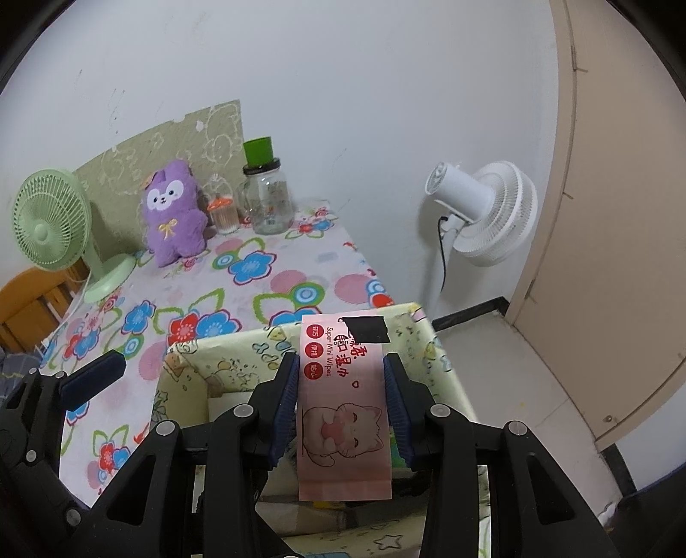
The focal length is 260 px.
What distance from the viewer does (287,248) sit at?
45.0cm

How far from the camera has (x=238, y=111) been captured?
1.427 ft

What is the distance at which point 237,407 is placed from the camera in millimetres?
77

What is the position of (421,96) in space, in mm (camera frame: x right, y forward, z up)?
(203, 505, 496)

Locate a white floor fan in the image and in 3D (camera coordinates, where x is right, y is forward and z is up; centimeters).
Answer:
(480, 214), at (33.3, 54.6, 18.9)

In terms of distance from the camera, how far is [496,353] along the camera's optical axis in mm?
1058

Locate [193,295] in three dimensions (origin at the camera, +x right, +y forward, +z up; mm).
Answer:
(-234, 375, -1)

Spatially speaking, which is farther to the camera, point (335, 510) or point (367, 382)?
point (335, 510)

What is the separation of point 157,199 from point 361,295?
17.70 inches

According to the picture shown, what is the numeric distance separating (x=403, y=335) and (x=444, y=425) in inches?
5.15

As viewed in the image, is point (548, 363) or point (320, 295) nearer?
point (320, 295)

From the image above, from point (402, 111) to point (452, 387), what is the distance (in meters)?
0.641

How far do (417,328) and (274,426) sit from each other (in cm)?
13.0

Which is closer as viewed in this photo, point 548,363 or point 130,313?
point 130,313

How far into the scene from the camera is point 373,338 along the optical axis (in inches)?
4.93

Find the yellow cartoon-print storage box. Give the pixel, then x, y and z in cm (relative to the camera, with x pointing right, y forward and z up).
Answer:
(223, 360), at (-8.9, 18.2, -5.0)

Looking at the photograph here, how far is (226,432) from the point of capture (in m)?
0.066

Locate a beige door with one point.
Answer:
[622, 214]

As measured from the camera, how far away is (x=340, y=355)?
0.120 meters

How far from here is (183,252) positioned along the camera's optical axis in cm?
45.1
